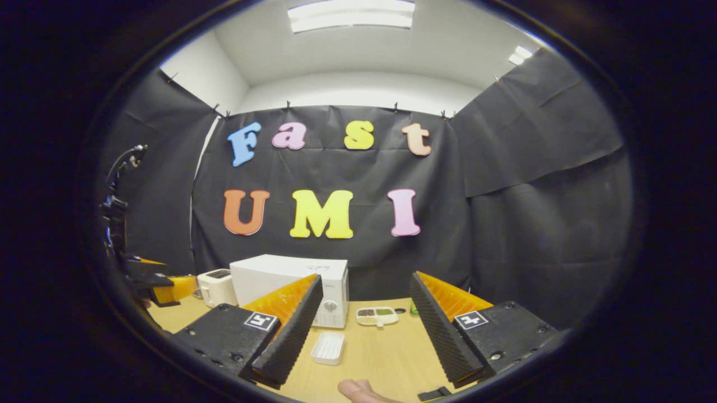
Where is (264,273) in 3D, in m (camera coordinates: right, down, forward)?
(-0.324, 0.261, 0.493)

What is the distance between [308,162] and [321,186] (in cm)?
18.9

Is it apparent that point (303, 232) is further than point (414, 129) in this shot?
No

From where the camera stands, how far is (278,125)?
102.2 cm

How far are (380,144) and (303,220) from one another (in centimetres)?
71.2

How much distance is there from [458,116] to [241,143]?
155.6cm

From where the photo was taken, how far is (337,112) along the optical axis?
111.5 centimetres

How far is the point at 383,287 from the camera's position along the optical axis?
90.1cm

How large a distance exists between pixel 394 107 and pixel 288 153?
2.862 feet

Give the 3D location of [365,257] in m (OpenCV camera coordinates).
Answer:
(0.020, 0.324, 0.927)

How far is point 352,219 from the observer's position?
985 millimetres

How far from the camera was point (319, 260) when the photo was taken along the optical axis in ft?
2.508

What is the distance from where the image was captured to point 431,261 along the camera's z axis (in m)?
0.936

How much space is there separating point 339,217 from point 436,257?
62.0 cm

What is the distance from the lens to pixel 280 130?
1.022 metres

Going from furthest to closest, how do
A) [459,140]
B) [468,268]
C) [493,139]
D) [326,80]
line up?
[326,80] → [459,140] → [468,268] → [493,139]

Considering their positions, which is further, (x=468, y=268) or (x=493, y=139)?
(x=468, y=268)

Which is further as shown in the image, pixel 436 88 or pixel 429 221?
pixel 436 88

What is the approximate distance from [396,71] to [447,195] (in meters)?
2.150

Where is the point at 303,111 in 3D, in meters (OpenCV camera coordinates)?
(-0.418, -0.766, 1.082)

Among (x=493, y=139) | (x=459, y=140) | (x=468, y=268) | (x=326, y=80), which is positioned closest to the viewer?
(x=493, y=139)

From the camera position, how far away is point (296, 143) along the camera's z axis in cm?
103.9

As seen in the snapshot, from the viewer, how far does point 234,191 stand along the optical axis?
2.853ft
